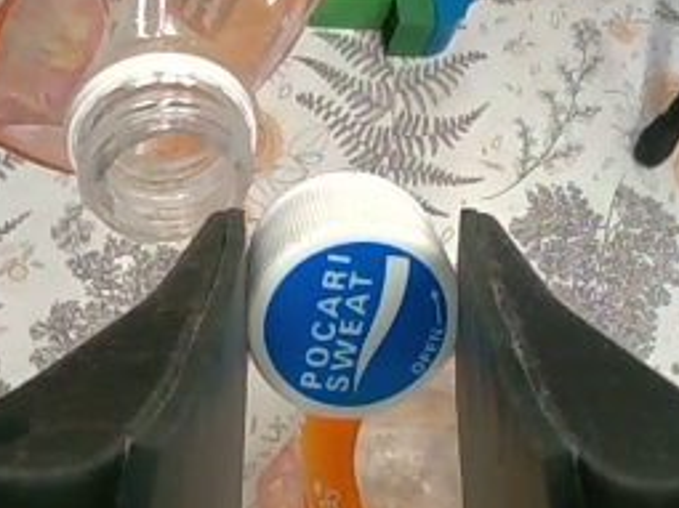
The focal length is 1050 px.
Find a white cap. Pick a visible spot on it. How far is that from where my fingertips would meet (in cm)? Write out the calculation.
Where the fingertips would meet: pixel (361, 239), depth: about 14.9 cm
White cap: pixel (350, 272), depth: about 13.5 cm
Ahead = object depth - fingertip depth = 13.5 - 14.9 = -1.4 cm
Right of the fingertips: about -0.1 cm
Down from the fingertips: about 0.2 cm
Total distance = sqrt(ahead^2 + right^2 + down^2) = sqrt((-1.4)^2 + (-0.1)^2 + 0.2^2) = 1.4 cm
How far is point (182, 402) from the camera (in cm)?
8.3
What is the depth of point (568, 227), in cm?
51.5
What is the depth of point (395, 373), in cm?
14.0
